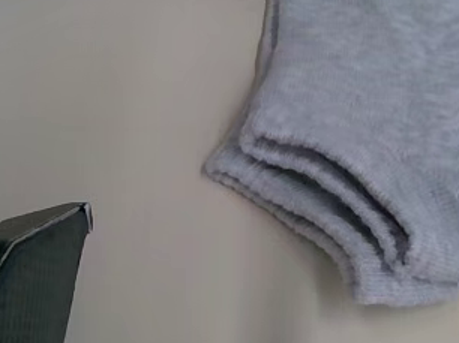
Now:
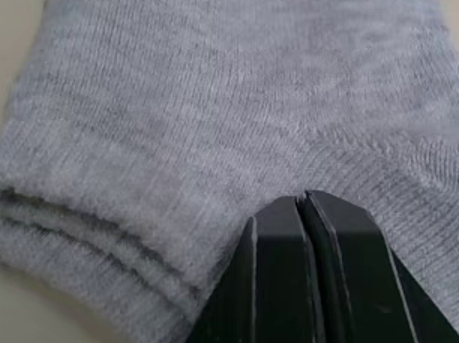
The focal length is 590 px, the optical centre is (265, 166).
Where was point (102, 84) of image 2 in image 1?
[298, 111]
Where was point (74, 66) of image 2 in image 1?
[284, 99]
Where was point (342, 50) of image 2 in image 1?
[426, 120]
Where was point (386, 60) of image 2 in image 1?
[449, 130]
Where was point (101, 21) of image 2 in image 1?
[299, 78]
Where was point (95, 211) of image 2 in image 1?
[292, 172]
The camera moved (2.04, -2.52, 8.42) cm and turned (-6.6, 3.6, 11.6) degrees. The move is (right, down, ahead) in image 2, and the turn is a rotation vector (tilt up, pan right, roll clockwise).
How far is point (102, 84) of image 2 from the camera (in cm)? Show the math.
In image 1: (298, 111)
Lens distortion: small
Corrected for the turn = (298, 111) rotated by (6.6, -3.6, -11.6) degrees = (242, 40)
Parallax in x = 242 - 102 = 140 px
Pixels from centre = 242 - 265 = -23 px
Depth = (focal length × move right - pixels from centre × move ahead) / parallax = (590 × 2.04 - (-23) × 8.42) / 140 = (1203.6 - (-193.66)) / 140 = 1397.26 / 140 = 10.0 cm
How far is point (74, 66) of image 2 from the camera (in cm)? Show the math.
In image 1: (284, 99)
Lens distortion: small
Corrected for the turn = (284, 99) rotated by (6.6, -3.6, -11.6) degrees = (226, 31)
Parallax in x = 226 - 74 = 152 px
Pixels from centre = 226 - 265 = -39 px
Depth = (focal length × move right - pixels from centre × move ahead) / parallax = (590 × 2.04 - (-39) × 8.42) / 152 = (1203.6 - (-328.38)) / 152 = 1531.98 / 152 = 10.1 cm
